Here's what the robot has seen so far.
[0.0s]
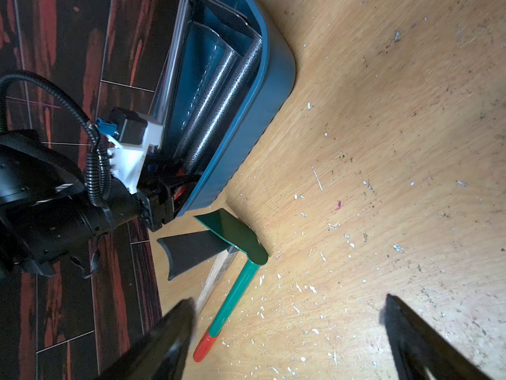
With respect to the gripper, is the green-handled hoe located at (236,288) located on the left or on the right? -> Left.
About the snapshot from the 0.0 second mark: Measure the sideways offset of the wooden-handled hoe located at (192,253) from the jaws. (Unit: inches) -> Left: 5.2 inches.
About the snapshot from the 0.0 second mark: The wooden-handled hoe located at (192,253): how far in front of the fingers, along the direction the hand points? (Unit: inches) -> 6.6 inches.
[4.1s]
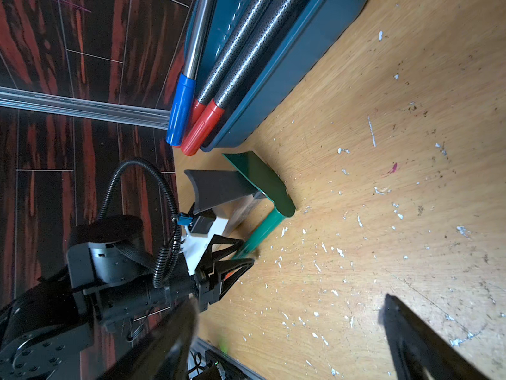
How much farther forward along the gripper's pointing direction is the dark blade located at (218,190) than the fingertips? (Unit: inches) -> 7.6 inches.
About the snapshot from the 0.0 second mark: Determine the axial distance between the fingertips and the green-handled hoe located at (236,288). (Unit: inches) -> 7.4 inches.
